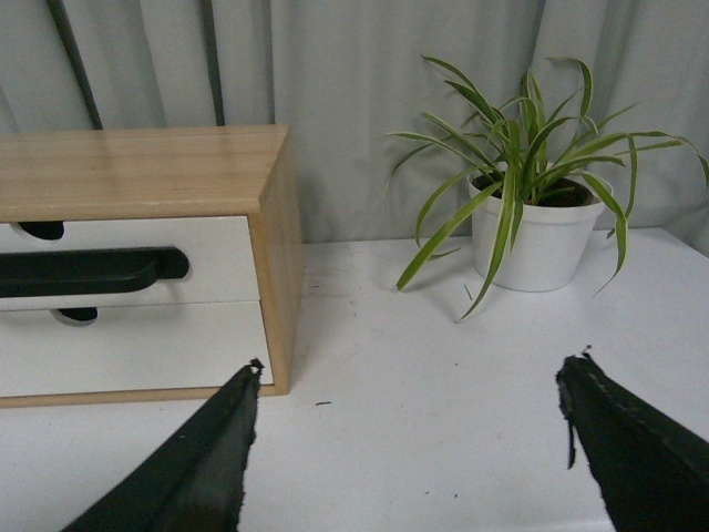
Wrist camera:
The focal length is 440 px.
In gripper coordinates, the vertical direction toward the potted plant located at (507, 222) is down.
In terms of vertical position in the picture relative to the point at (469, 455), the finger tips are further up.
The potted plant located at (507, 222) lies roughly 434 millimetres from the fingertips.
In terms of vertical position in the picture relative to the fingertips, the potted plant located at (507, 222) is further up.
